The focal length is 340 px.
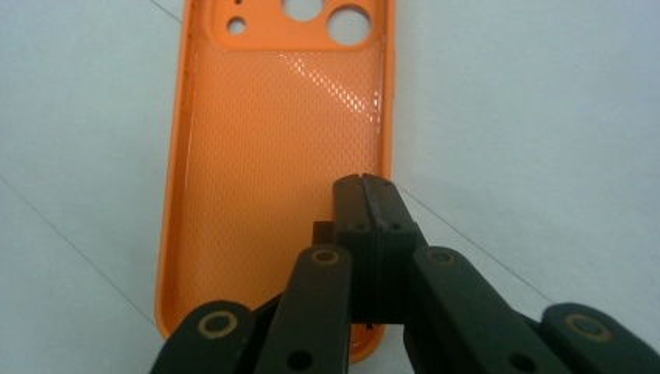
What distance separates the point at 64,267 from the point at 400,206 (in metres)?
0.13

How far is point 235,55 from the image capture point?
133 mm

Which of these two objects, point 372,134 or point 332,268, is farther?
point 372,134

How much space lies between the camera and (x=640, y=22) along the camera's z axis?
12.4cm

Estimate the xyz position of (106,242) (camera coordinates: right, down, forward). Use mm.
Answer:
(-84, 21, 126)

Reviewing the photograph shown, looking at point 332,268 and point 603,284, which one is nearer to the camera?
point 332,268

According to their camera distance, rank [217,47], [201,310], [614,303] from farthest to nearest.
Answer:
1. [217,47]
2. [614,303]
3. [201,310]

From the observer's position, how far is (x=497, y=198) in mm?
118

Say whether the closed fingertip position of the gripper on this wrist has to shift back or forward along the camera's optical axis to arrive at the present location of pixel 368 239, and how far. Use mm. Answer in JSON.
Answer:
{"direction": "back", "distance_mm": 36}

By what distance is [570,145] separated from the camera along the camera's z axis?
0.12m

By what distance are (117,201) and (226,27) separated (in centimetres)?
8.0

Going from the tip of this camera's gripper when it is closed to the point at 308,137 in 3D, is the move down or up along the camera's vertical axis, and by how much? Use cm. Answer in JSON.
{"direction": "up", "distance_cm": 2.5}

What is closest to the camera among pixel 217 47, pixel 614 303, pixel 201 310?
pixel 201 310

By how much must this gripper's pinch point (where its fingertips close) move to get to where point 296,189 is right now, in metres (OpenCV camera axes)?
(-0.021, -0.006, 0.011)

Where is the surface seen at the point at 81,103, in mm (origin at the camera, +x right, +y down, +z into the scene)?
(-100, -33, 135)

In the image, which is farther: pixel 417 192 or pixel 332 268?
pixel 417 192

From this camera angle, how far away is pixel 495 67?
0.12 m

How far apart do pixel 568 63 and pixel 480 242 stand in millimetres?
75

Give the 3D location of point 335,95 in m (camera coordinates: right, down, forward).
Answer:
(0.002, -0.034, 0.128)

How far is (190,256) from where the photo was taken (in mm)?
123

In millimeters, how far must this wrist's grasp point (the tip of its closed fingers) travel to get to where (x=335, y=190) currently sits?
18

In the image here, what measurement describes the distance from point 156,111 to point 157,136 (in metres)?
0.01

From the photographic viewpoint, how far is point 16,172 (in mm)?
133

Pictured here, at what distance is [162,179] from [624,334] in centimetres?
13.6

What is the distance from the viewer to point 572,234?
115 mm

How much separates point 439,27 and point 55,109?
15.6cm

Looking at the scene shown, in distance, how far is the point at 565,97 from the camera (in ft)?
0.40
